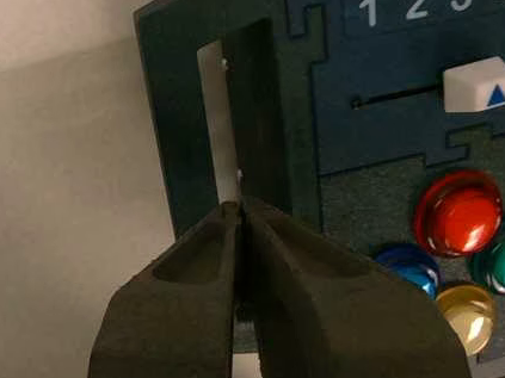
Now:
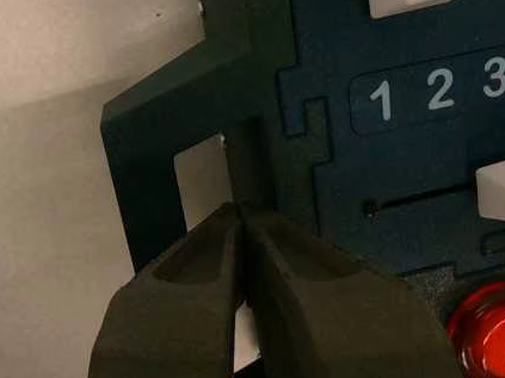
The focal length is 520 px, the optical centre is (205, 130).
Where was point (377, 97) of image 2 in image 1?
[365, 6]
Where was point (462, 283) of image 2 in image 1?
[429, 172]
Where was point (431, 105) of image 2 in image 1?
[408, 15]
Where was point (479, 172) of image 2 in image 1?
[445, 73]
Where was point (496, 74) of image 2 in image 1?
out of view
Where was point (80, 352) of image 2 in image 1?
[89, 262]
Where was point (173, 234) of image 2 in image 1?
[194, 118]
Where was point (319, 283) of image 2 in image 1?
on the gripper
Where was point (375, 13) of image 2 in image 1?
out of view
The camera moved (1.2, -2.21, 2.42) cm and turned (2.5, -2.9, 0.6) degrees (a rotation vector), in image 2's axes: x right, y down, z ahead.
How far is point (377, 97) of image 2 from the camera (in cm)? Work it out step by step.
In image 1: (365, 6)
Lens distortion: small
Corrected for the turn = (365, 6) rotated by (-2.5, 2.9, -0.6) degrees = (391, 26)
Disparity in y = 26 - 97 = -71 px
Pixels from centre = 26 - 130 = -104 px
Depth = (focal length * move down - pixels from centre * move ahead) / disparity = (520 * (-2.21) - (-104) * 2.42) / (-71) = (-1149.2 - (-251.68)) / (-71) = -897.52 / (-71) = 12.6 cm
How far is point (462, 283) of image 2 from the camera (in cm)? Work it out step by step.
In image 1: (429, 172)
Lens distortion: small
Corrected for the turn = (429, 172) rotated by (-2.5, 2.9, -0.6) degrees = (463, 194)
Disparity in y = 194 - 283 = -89 px
Pixels from centre = 194 - 130 = 64 px
Depth = (focal length * move down - pixels from centre * move ahead) / disparity = (520 * (-2.21) - 64 * 2.42) / (-89) = (-1149.2 - 154.88) / (-89) = -1304.08 / (-89) = 14.7 cm
